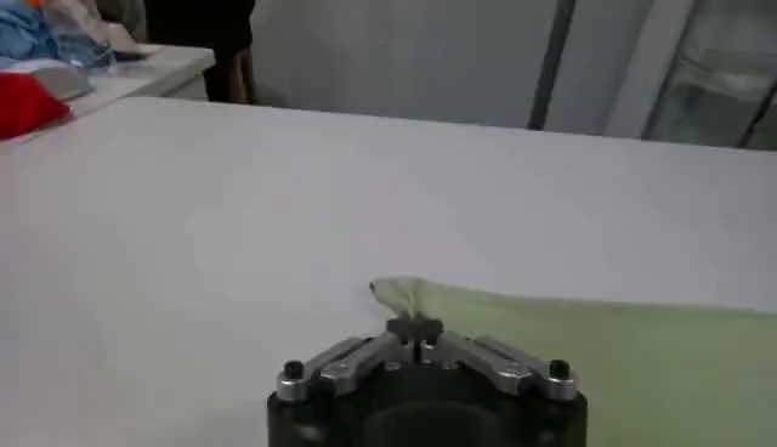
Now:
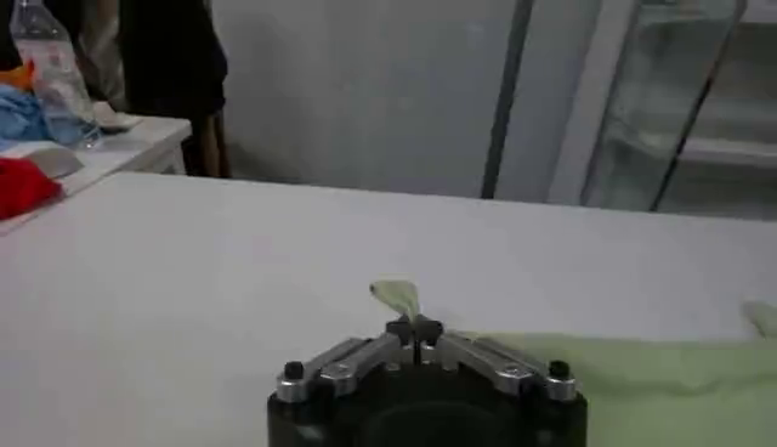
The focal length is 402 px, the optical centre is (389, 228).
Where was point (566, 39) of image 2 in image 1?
out of view
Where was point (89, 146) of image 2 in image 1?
[102, 71]
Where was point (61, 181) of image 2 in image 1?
[69, 103]
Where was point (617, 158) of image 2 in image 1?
[685, 104]
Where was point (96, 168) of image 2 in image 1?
[108, 92]
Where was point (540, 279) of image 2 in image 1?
[620, 222]
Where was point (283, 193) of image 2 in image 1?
[311, 120]
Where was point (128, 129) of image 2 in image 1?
[146, 56]
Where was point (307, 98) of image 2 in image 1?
[339, 39]
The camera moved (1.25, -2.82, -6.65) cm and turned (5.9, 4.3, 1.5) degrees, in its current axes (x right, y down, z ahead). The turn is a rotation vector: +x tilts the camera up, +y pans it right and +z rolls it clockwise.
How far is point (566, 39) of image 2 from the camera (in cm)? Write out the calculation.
Match in image 1: out of view, so can't triangulate
Estimated depth ≈ 159.4 cm
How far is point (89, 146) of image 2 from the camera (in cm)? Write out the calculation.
Match in image 1: (102, 71)
Lens distortion: small
Corrected for the turn = (102, 71) rotated by (-5.9, -4.3, -1.5) degrees = (61, 117)
Parallax in y = 117 − 146 = -29 px
Pixels from centre = 117 − 228 = -111 px
Depth = (focal length × move down − pixels from centre × move ahead) / parallax = (402 × (-2.82) − (-111) × (-6.65)) / (-29) = (-1133.64 − 738.15) / (-29) = -1871.79 / (-29) = 64.5 cm
